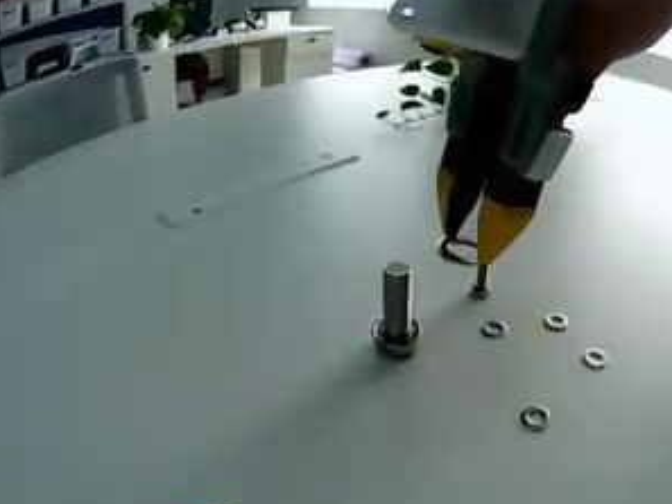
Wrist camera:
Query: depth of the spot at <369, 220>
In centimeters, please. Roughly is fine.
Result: It's roughly 52 centimeters from the lens.
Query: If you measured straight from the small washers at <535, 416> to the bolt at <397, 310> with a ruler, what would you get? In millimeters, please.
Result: It's about 114 millimeters.
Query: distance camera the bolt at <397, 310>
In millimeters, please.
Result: 313 millimeters.
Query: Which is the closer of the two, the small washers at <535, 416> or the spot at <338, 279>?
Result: The small washers at <535, 416> is nearer the lens.
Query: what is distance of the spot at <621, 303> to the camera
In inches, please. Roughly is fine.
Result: 14 inches, roughly.
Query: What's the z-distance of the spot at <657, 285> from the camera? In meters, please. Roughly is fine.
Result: It's roughly 0.38 meters from the lens.
